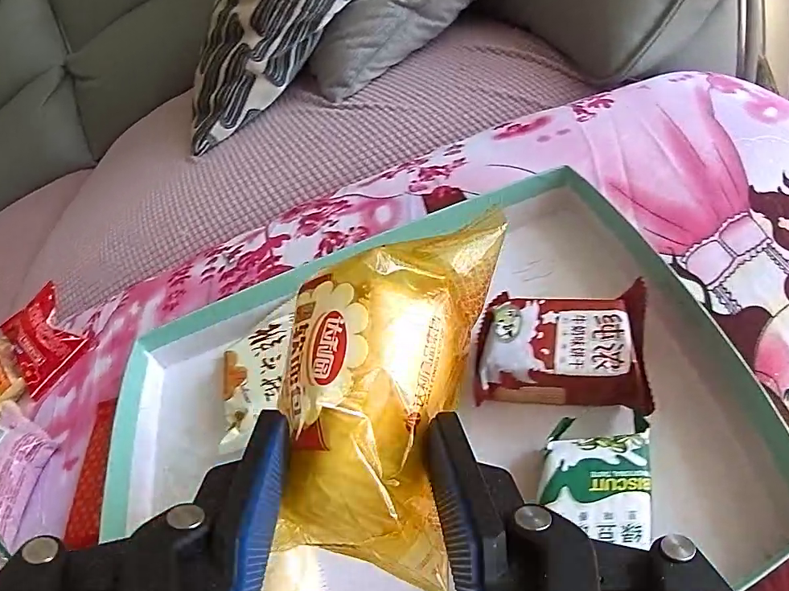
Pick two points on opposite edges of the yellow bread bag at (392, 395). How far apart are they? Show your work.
True span ≈ 4.5 cm
Edge pixels: (282, 379), (453, 405)
Span in pixels = √((453 - 282)² + (405 - 379)²) = 173 px
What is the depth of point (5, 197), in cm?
88.6
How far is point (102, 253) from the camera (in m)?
0.479
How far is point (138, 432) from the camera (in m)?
0.267
